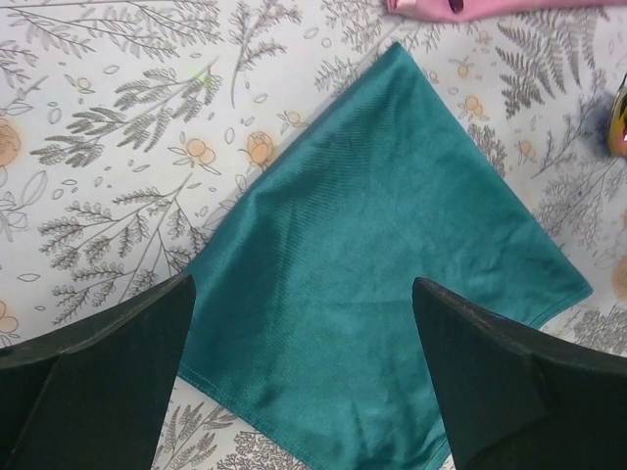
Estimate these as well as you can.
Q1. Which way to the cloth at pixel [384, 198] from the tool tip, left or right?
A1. Right.

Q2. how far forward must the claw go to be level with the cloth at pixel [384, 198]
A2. Roughly 10.6 cm.

